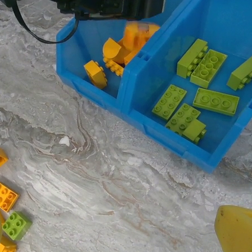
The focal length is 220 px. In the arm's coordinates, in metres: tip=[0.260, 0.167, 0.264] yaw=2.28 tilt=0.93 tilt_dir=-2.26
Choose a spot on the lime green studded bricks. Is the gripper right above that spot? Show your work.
Lime green studded bricks: at (206, 84)
Spot straight below the gripper: (147, 236)
Gap right in the image ≈ 0.122 m
Gap up in the image ≈ 0.226 m
Image right, in the arm's axes = (cos(yaw), sin(yaw)) = (cos(2.28), sin(2.28)) = (-0.651, 0.759)
Image up, in the arm's axes = (-sin(yaw), cos(yaw)) = (-0.759, -0.651)
Move = gap right × image right + gap up × image up = 0.122 × (-0.651, 0.759) + 0.226 × (-0.759, -0.651) = (-0.251, -0.055) m
Goal = tip + move = (0.260, 0.167) + (-0.251, -0.055) = (0.009, 0.112) m
Distance to move = √((-0.251)² + (-0.055)²) = 0.257 m
Lined up (within 0.02 m)? 0.257 ≥ 0.02, so no
